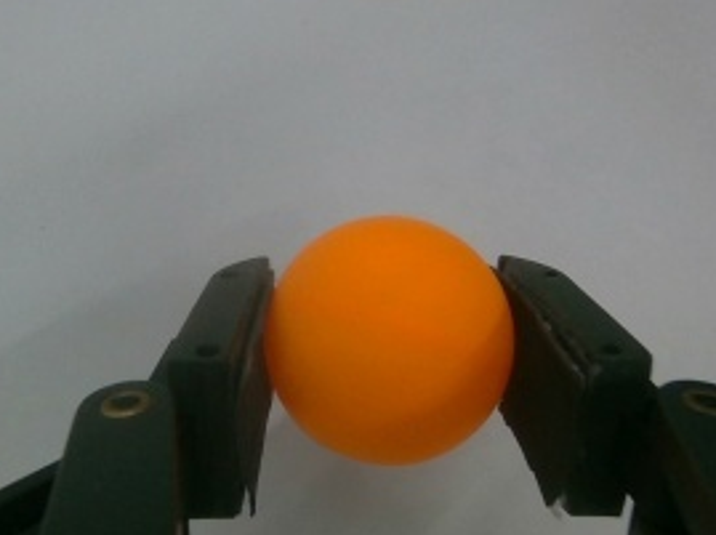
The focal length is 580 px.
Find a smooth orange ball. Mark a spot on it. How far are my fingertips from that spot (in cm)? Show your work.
Where the fingertips would meet: at (376, 307), depth: about 11.4 cm
Smooth orange ball: at (387, 328), depth: about 6.9 cm
Ahead = object depth - fingertip depth = 6.9 - 11.4 = -4.5 cm
Right of the fingertips: about -0.2 cm
Down from the fingertips: about 0.0 cm
Straight-line distance = sqrt(ahead^2 + right^2 + down^2) = sqrt((-4.5)^2 + (-0.2)^2 + 0.0^2) = 4.5 cm
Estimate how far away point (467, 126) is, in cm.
20.0
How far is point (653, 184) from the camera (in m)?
0.20
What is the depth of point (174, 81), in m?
0.19
